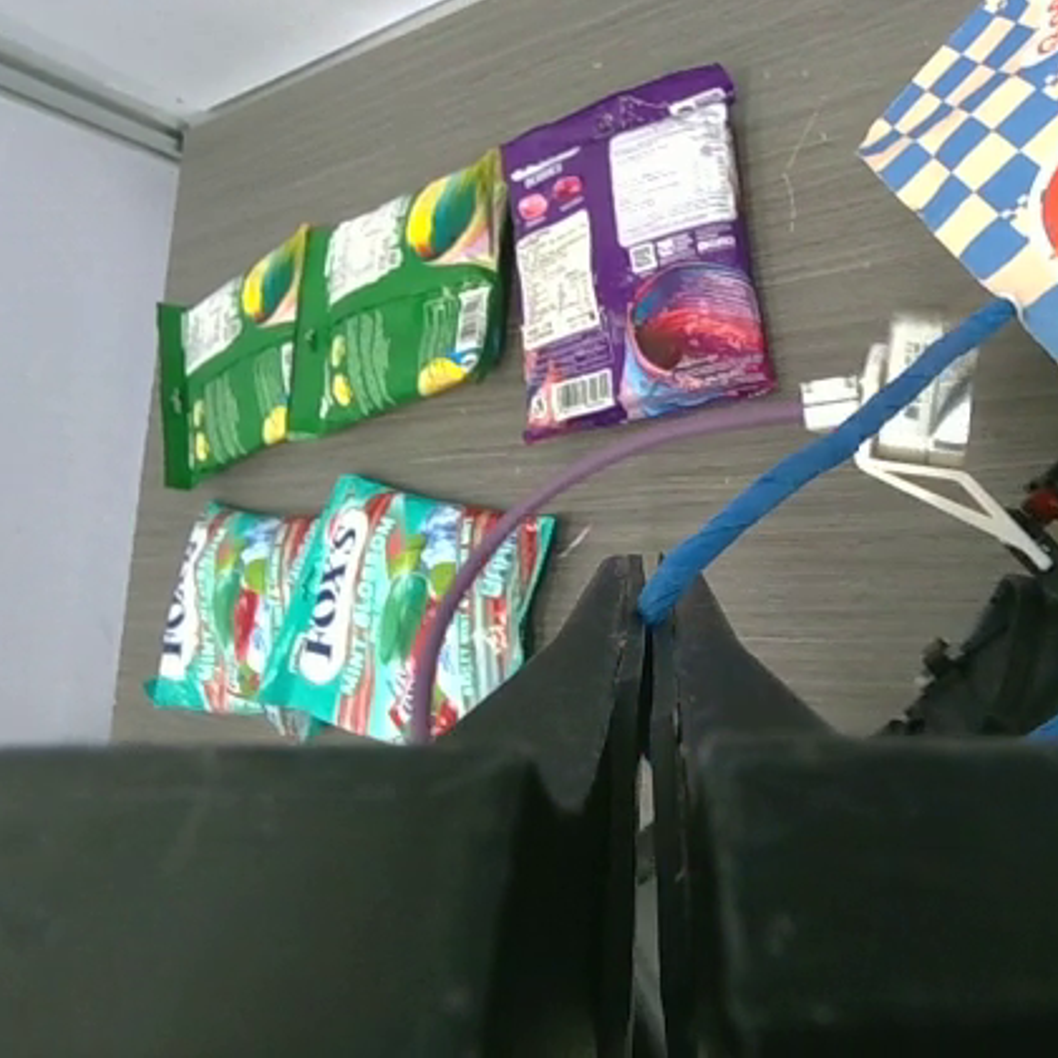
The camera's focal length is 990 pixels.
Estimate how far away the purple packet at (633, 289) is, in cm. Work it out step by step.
True span ≈ 15.9 cm
Endpoints: (606, 98), (651, 415)
Span in the image = sqrt((651 - 606)^2 + (415 - 98)^2) = 320 px
Distance = focal length * true span / span in the image = 990 * 15.9 / 320 = 49.2 cm
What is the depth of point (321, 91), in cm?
67.9
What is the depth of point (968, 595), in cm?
37.6
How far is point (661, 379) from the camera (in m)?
0.448
